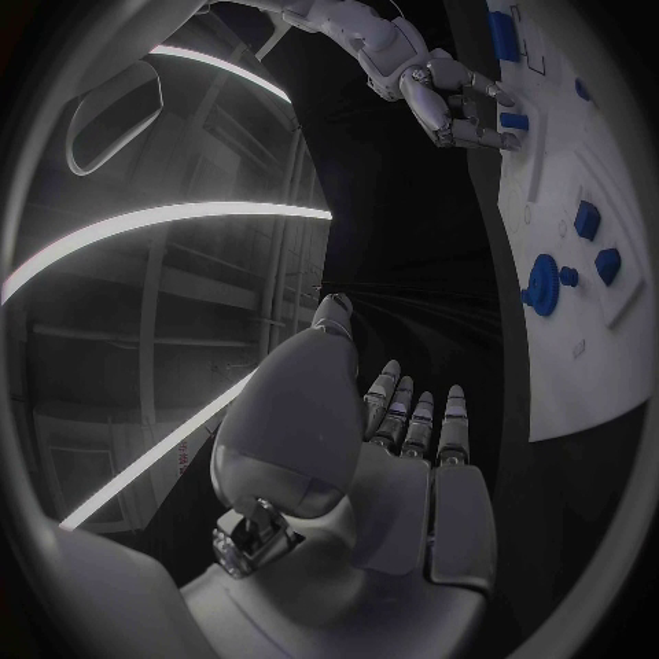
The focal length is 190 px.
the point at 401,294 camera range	1.153 metres
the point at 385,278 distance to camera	1.245 metres
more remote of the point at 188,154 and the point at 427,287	the point at 188,154
